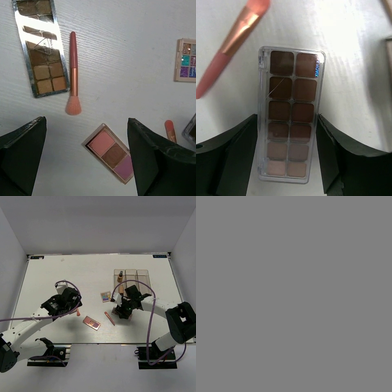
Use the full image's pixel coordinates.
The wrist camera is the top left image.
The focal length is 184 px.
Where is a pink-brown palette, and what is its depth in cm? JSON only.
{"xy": [112, 152], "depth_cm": 29.5}
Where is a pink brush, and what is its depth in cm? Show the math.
Position in the image: (72, 74)
Edges: (73, 31), (73, 115)
Size in the image = 115 − 31 = 84 px
Physical size ≈ 11.8 cm
Distance from the camera = focal length × physical size / size in the image = 184 × 11.8 / 84 = 25.8 cm
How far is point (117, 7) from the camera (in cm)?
27.1
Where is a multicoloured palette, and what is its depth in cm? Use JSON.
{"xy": [195, 60], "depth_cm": 31.4}
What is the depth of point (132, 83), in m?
0.294
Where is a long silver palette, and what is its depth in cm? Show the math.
Position in the image: (40, 45)
Edges: (22, 48), (61, 40)
Size in the image = √((61 − 22)² + (48 − 40)²) = 40 px
Physical size ≈ 5.3 cm
Distance from the camera = focal length × physical size / size in the image = 184 × 5.3 / 40 = 24.4 cm
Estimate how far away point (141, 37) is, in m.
0.287
